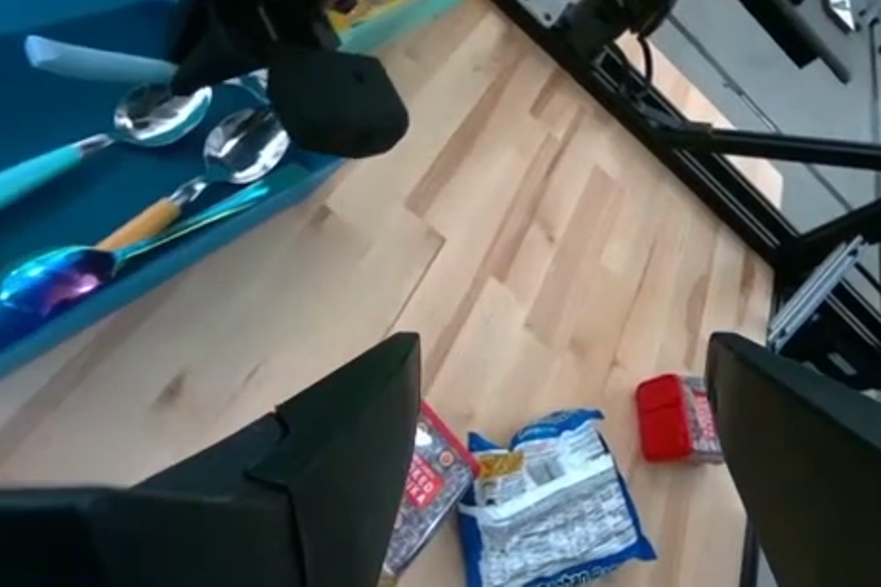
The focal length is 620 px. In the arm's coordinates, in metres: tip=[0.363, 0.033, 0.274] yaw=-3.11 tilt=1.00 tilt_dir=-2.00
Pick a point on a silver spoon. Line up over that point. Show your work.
Silver spoon: pixel (245, 142)
Spot straight below the gripper: (219, 512)
Gap right in the picture ~ -0.036 m (as if seen from straight overhead; perspective puts the point's pixel right of the landing spot)
Gap up in the picture ~ 0.204 m
Picture right, in the arm's axes = (cos(yaw), sin(yaw)) = (cos(-3.11), sin(-3.11)) = (-1.000, -0.032)
Picture up, in the arm's axes = (-sin(yaw), cos(yaw)) = (0.032, -1.000)
Move = gap right * picture right + gap up * picture up = -0.036 * (-1.000, -0.032) + 0.204 * (0.032, -1.000) = (0.043, -0.203) m
New position = tip + move = (0.363, 0.033) + (0.043, -0.203) = (0.406, -0.170) m
Distance to move = sqrt(0.043**2 + (-0.203)**2) = 0.208 m
Already lined up (within 0.02 m)? 0.208 >= 0.02, so no
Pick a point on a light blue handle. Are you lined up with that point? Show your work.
Light blue handle: pixel (12, 186)
Spot straight below the gripper: (219, 512)
Gap right in the picture ~ -0.135 m
Gap up in the picture ~ 0.146 m
Picture right, in the arm's axes = (cos(yaw), sin(yaw)) = (cos(-3.11), sin(-3.11)) = (-1.000, -0.032)
Picture up, in the arm's axes = (-sin(yaw), cos(yaw)) = (0.032, -1.000)
Move = gap right * picture right + gap up * picture up = -0.135 * (-1.000, -0.032) + 0.146 * (0.032, -1.000) = (0.140, -0.142) m
New position = tip + move = (0.363, 0.033) + (0.140, -0.142) = (0.503, -0.109) m
Distance to move = sqrt(0.140**2 + (-0.142)**2) = 0.199 m
Lined up (within 0.02 m)? 0.199 >= 0.02, so no
